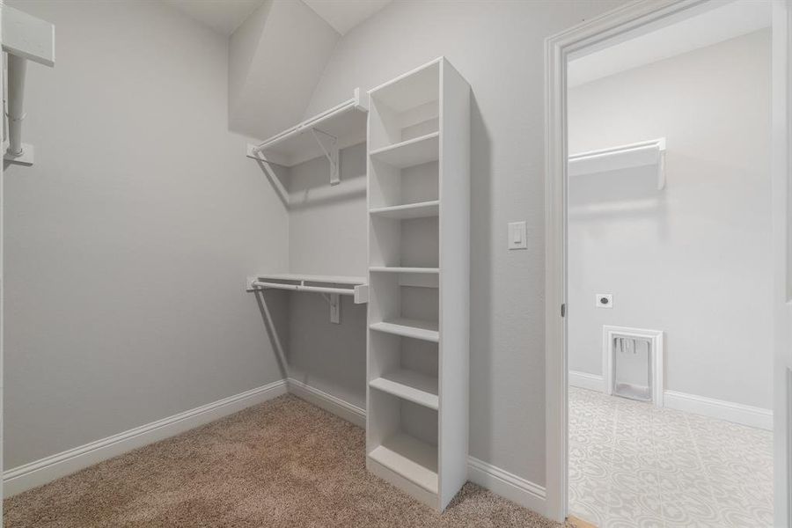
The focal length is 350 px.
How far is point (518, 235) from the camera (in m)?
1.57
